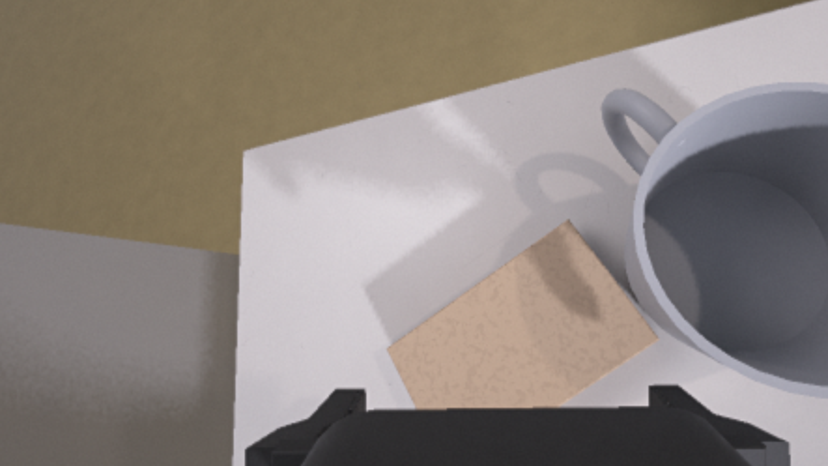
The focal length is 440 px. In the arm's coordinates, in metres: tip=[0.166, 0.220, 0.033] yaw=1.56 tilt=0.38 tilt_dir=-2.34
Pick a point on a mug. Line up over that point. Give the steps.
Mug: at (810, 236)
Going straight down, the gripper lands at: (526, 380)
Error right in the image ≈ 0.131 m
Error up in the image ≈ 0.062 m
Image right, in the arm's axes = (cos(yaw), sin(yaw)) = (cos(1.56), sin(1.56)) = (0.011, 1.000)
Image up, in the arm's axes = (-sin(yaw), cos(yaw)) = (-1.000, 0.011)
Move = error right × image right + error up × image up = 0.131 × (0.011, 1.000) + 0.062 × (-1.000, 0.011) = (-0.061, 0.132) m
New position = tip + move = (0.166, 0.220) + (-0.061, 0.132) = (0.105, 0.352) m
Distance to move = √((-0.061)² + 0.132²) = 0.145 m
Lined up before the move (within 0.02 m)? 0.145 ≥ 0.02, so no
